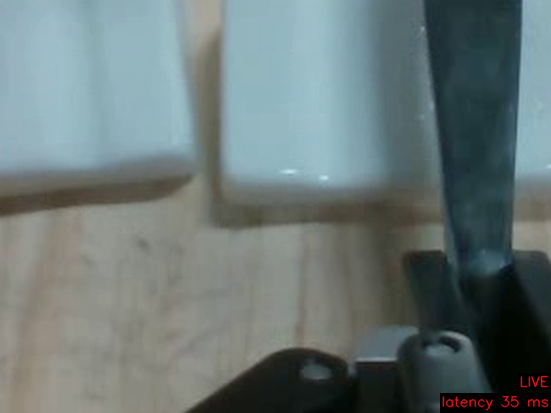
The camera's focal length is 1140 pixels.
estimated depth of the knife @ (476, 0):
6.8 inches
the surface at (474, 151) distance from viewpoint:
6.8 inches
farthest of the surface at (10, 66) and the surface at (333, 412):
the surface at (10, 66)
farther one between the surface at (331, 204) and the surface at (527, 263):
the surface at (331, 204)
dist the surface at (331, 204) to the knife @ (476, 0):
3.0 inches
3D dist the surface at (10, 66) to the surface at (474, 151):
4.1 inches
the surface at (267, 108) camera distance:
8.9 inches
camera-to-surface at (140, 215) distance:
9.5 inches
